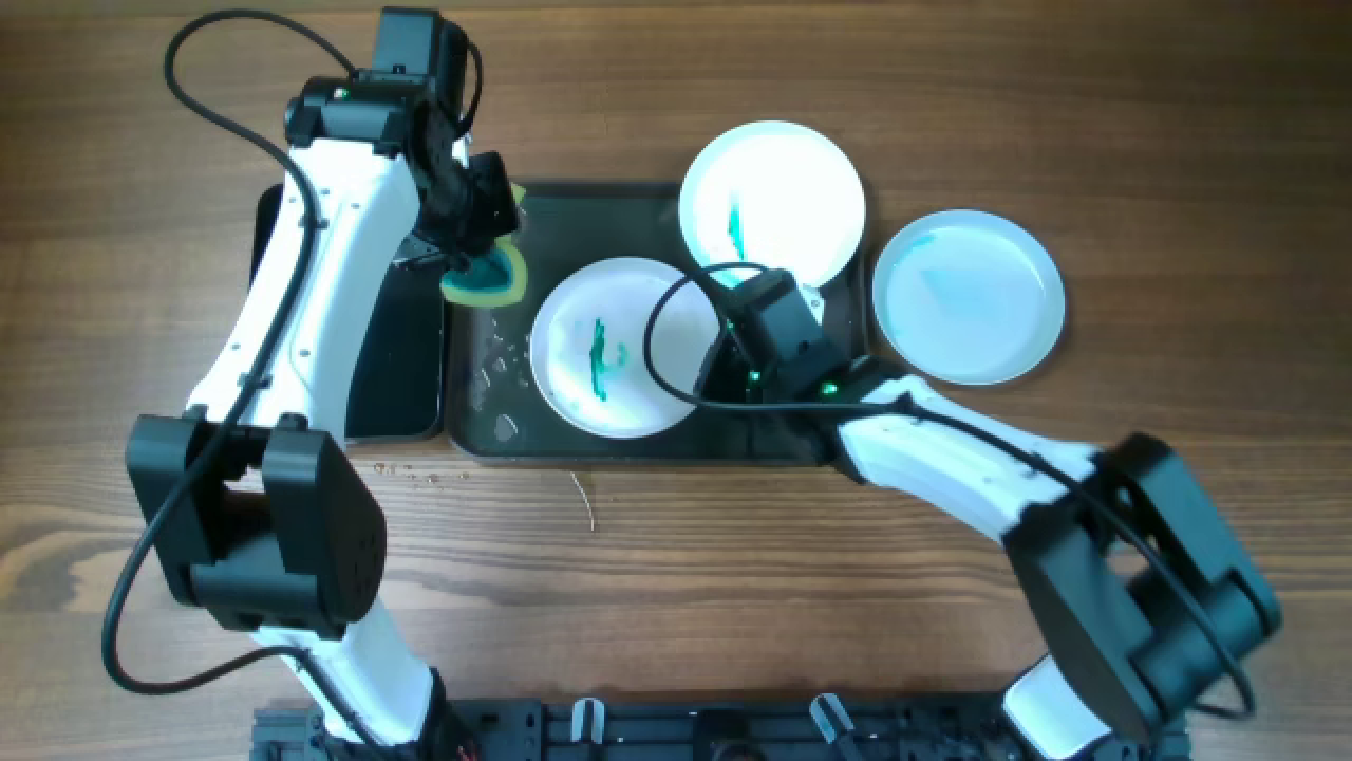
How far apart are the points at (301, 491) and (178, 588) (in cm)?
10.4
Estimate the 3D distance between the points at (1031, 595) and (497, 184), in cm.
47.5
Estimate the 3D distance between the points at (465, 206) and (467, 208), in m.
0.006
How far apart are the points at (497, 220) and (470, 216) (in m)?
0.023
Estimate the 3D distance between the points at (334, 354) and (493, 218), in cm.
26.7
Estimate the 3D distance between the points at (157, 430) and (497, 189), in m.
0.350
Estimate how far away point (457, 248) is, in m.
0.735
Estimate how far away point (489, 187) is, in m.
0.730
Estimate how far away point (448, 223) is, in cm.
69.1
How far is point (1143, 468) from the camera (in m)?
0.460
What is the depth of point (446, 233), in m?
0.708
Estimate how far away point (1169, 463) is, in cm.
46.0
